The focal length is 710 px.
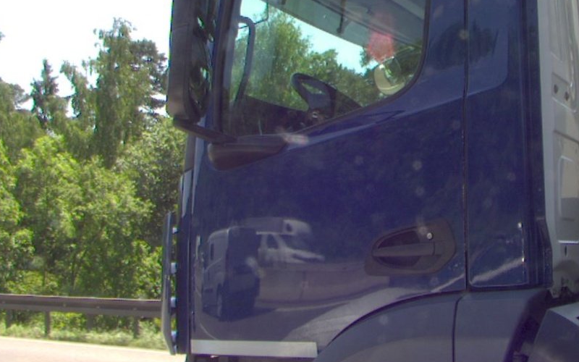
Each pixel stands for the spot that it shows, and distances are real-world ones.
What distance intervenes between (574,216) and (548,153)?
0.58ft

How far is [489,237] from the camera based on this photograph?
1.97 m

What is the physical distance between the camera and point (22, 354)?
38.0 ft

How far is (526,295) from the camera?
6.24 feet

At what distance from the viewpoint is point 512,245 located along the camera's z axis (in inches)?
76.4

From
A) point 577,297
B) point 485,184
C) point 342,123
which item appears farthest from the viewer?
point 342,123

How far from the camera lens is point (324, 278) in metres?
2.30

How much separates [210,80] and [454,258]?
88 cm

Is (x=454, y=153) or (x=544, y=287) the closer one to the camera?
(x=544, y=287)

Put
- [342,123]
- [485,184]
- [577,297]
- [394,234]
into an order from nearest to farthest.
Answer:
[577,297] → [485,184] → [394,234] → [342,123]

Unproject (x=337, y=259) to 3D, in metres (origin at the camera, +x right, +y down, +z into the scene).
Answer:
(0.16, 0.24, 2.28)

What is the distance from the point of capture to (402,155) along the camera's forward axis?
215cm

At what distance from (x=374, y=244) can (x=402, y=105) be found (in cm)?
48

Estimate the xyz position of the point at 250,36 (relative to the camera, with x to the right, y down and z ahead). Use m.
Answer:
(-0.12, -0.46, 2.46)

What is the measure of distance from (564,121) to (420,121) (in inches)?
17.1

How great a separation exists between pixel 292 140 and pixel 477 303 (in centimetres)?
84

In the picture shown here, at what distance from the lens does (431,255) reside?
2.04m

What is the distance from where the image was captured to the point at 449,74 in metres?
2.33

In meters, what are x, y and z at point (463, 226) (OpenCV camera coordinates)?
(0.51, 0.13, 2.03)

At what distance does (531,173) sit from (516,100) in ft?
0.66

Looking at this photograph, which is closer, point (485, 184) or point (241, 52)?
point (485, 184)

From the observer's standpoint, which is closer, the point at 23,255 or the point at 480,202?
the point at 480,202

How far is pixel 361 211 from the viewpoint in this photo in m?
2.23
